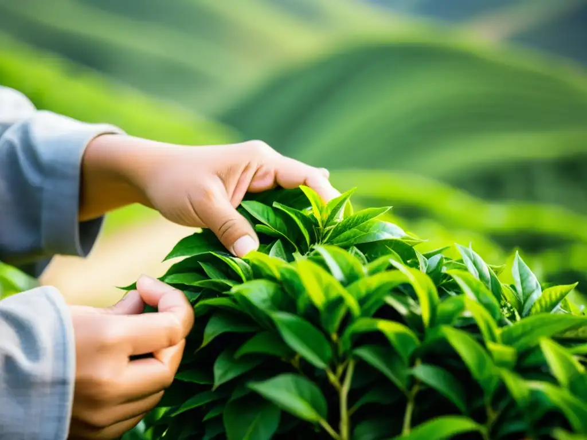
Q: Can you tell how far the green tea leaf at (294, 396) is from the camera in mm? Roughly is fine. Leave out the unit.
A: 605
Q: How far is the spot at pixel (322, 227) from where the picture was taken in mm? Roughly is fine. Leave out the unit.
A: 747
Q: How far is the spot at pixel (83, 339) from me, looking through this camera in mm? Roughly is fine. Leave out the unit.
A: 686
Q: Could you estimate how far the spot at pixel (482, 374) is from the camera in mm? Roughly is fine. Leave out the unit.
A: 600
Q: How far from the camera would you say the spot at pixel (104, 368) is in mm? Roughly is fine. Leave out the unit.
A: 684
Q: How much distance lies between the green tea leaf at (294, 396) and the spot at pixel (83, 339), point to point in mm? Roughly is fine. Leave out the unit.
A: 188
